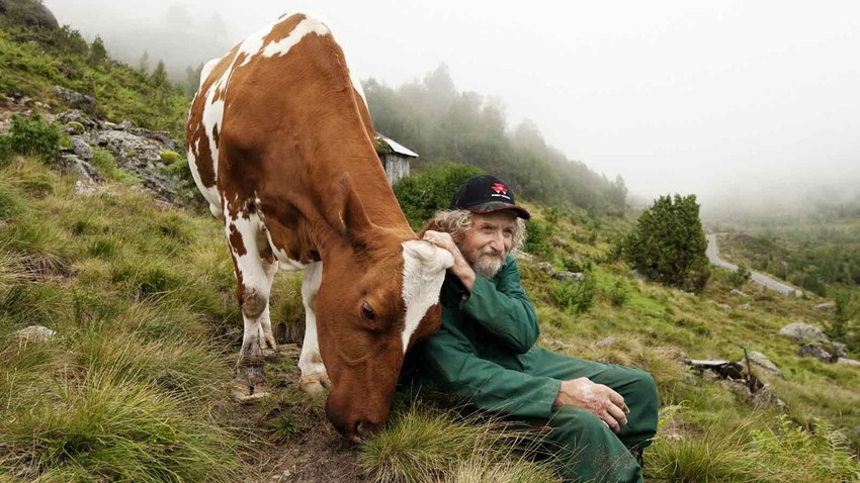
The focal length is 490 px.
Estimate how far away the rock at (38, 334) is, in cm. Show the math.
Edges: (16, 332), (55, 334)
Real size: about 22.4 cm
Size in pixels = sqrt((55 - 16)^2 + (334 - 332)^2) = 39 px
Depth = focal length * real size / size in pixels = 490 * 22.4 / 39 = 281.4 cm
